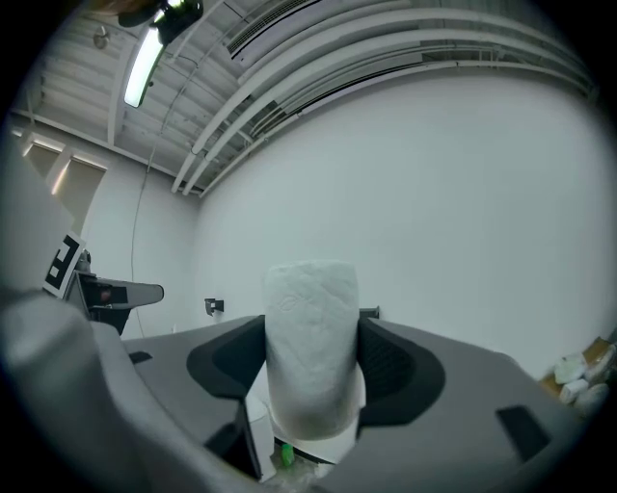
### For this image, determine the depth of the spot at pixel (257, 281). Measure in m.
roughly 0.857 m

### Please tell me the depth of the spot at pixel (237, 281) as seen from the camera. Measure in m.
roughly 0.973 m

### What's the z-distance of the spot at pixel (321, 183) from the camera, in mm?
roughly 759 mm

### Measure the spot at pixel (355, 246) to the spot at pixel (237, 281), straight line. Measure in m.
roughly 0.851 m

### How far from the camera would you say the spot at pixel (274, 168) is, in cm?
roughly 103.7 cm

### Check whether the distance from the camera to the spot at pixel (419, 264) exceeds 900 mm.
no

